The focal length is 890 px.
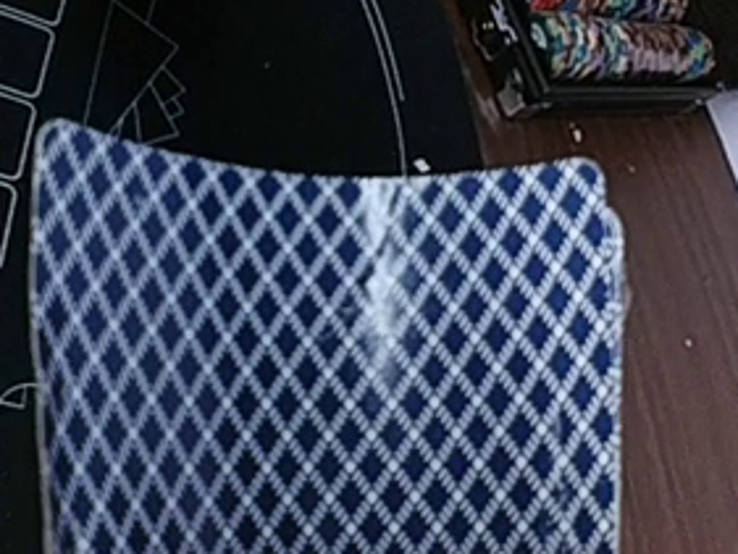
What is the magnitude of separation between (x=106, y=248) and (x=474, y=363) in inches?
1.31

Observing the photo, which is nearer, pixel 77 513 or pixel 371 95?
pixel 77 513

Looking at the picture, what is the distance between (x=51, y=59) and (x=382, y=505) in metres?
0.293

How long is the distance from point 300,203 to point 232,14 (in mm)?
327

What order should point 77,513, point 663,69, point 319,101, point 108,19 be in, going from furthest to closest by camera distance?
point 663,69 → point 319,101 → point 108,19 → point 77,513

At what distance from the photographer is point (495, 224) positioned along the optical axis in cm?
8.1

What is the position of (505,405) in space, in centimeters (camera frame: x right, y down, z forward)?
(1.2, 1.2, 7.9)

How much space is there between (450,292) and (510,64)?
40.4 cm

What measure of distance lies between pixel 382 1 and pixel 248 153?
5.18 inches

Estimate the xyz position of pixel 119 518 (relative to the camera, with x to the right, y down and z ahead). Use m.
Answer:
(-0.020, 0.019, 0.068)

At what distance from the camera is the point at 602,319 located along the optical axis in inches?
3.20

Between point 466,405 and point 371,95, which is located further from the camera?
point 371,95

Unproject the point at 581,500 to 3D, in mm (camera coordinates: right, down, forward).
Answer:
(19, 21, 78)

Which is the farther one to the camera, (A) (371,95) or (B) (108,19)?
(A) (371,95)

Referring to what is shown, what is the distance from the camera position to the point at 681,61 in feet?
1.763

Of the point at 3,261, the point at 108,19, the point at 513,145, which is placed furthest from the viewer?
the point at 513,145

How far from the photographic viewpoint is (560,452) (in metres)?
0.079

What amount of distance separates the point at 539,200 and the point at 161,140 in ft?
0.910

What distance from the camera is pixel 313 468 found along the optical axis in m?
0.074

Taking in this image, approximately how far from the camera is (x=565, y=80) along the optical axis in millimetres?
468

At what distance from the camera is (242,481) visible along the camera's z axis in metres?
0.072

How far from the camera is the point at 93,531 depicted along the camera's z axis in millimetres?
67

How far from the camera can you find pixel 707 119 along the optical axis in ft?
2.017
